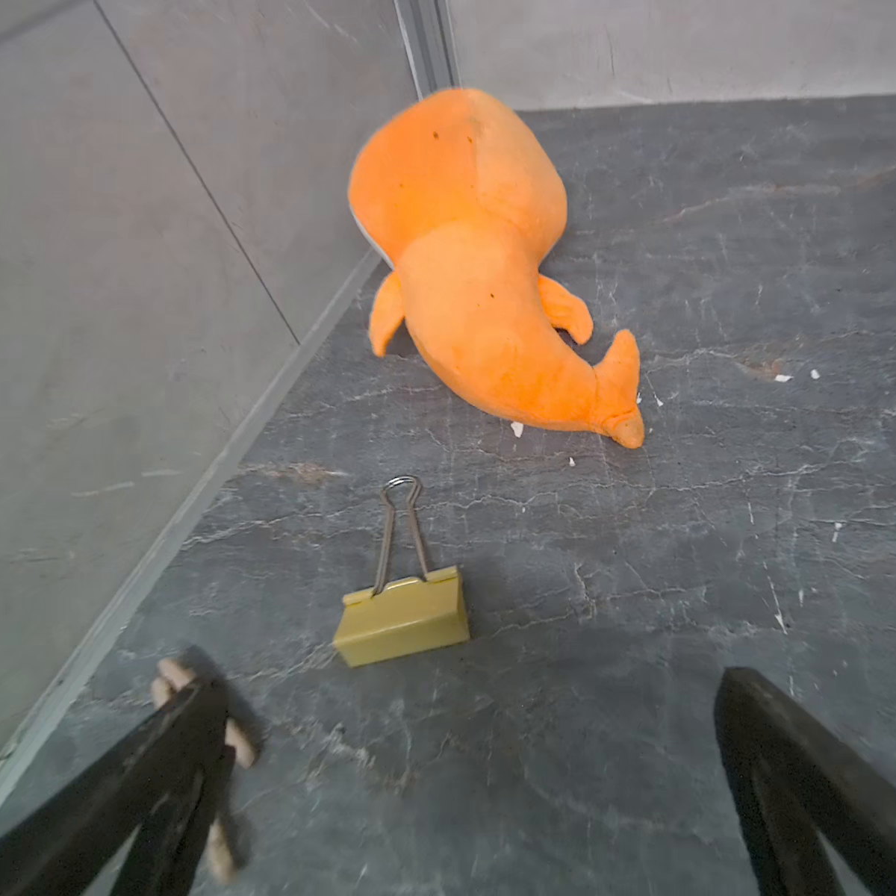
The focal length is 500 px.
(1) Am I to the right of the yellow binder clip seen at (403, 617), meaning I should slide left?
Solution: Yes.
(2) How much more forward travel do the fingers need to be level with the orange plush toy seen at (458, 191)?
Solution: 214 millimeters.
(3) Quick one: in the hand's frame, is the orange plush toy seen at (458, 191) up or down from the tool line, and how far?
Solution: 74 millimeters up.
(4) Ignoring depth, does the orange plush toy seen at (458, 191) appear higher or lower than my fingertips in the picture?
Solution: Higher.
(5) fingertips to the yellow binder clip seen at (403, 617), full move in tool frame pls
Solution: 28 millimeters left, 64 millimeters down, 83 millimeters forward.
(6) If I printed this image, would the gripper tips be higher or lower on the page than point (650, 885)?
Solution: Higher.
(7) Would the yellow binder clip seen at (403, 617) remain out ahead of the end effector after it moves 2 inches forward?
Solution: Yes.
